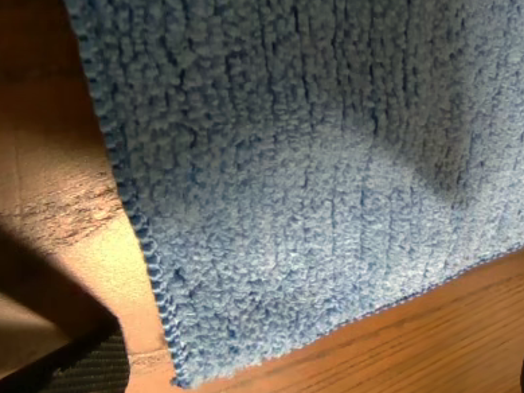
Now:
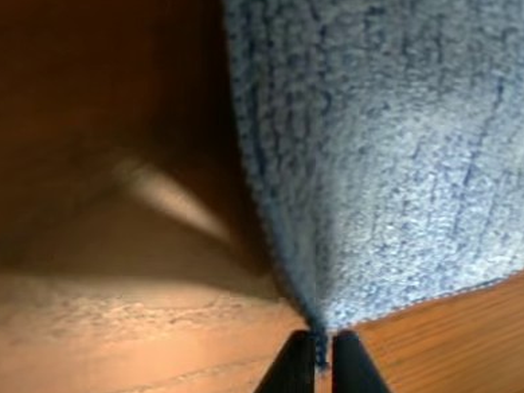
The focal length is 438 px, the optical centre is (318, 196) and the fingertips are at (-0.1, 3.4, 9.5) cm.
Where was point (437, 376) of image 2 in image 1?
out of view
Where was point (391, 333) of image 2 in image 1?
[345, 357]
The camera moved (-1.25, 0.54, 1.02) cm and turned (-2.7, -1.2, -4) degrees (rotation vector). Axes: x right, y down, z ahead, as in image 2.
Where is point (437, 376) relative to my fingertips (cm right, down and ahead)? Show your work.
Match in image 1: out of view, so can't triangulate
Depth ≈ 15.0 cm
Right of the camera = (x − centre x) × depth / focal length = (437 − 318) × 15.0 / 438 = 4.1 cm
Down from the camera = (y − centre y) × depth / focal length = (376 − 196) × 15.0 / 438 = 6.2 cm
From the fingertips = (right, down, depth) − fingertips = (4.1, 6.2, 15.0) − (-0.1, 3.4, 9.5) = (4.2, 2.8, 5.5) cm
Would the fingertips close on that exact spot? no
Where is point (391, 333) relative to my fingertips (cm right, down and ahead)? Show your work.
Match in image 1: (345, 357)
Lens distortion: small
Without the rotation = (345, 357) rotated by (2.7, 1.2, 4) degrees = (343, 336)
Shift in x = 343 − 391 = -48 px
Pixels from centre = 343 − 318 = 25 px
Depth = (focal length × move right − pixels from centre × move ahead) / shift = (438 × (-1.25) − 25 × 1.02) / (-48) = (-547.5 − 25.5) / (-48) = -573 / (-48) = 11.9 cm
Right of the camera = (x − centre x) × depth / focal length = (391 − 318) × 11.9 / 438 = 2.0 cm
Down from the camera = (y − centre y) × depth / focal length = (333 − 196) × 11.9 / 438 = 3.7 cm
From the fingertips = (right, down, depth) − fingertips = (2.0, 3.7, 11.9) − (-0.1, 3.4, 9.5) = (2.1, 0.3, 2.4) cm
Would the fingertips close on that exact spot? no
